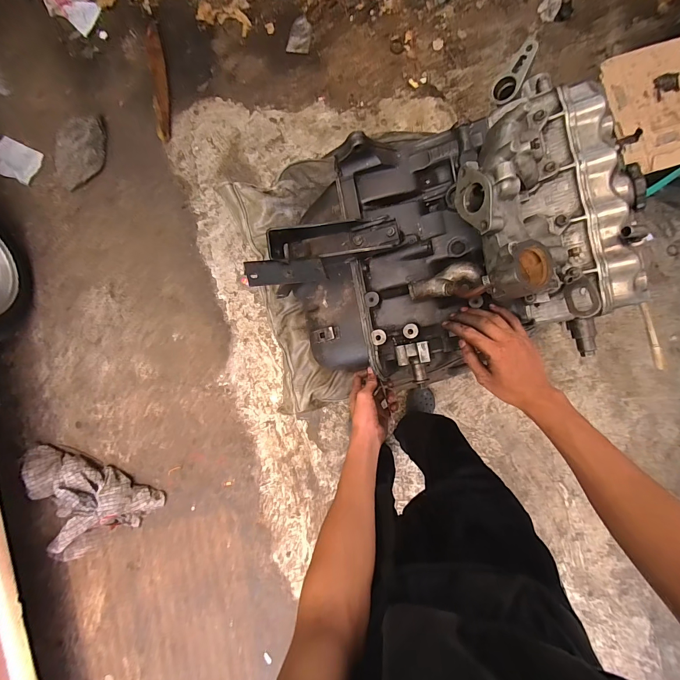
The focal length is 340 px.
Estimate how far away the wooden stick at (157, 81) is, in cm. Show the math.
Edges: (152, 21), (166, 142)
True span ≈ 45.0 cm
Span in the image = sqrt((166 - 152)^2 + (142 - 21)^2) = 122 px
Distance = focal length * true span / span in the image = 340 * 45.0 / 122 = 125.4 cm
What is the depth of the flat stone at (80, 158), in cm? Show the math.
Edges: (78, 116), (78, 189)
True span ≈ 26.3 cm
Span in the image = 189 - 116 = 73 px
Distance = focal length * true span / span in the image = 340 * 26.3 / 73 = 122.5 cm
